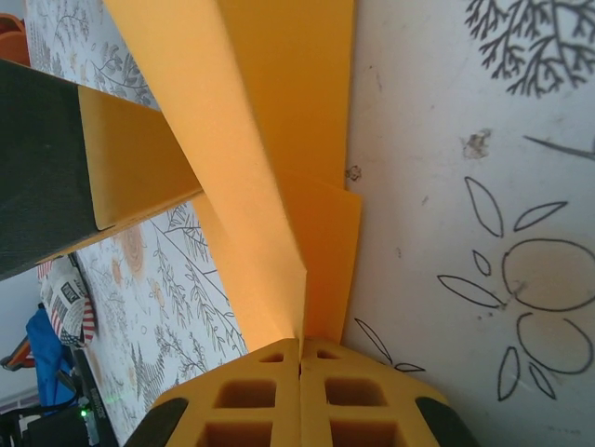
the folded layers seen at 280,140 vs the surface at 123,89 closest: The folded layers seen at 280,140.
larger camera distance the surface at 178,283 or the surface at 374,355: The surface at 178,283.
further back: the surface at 426,281 or the surface at 87,267: The surface at 87,267.
the surface at 197,118 camera depth: 3.5 inches.
point-to-point distance the folded layers seen at 280,140–the surface at 363,115: 0.7 inches.
depth at the surface at 363,115: 2.9 inches.
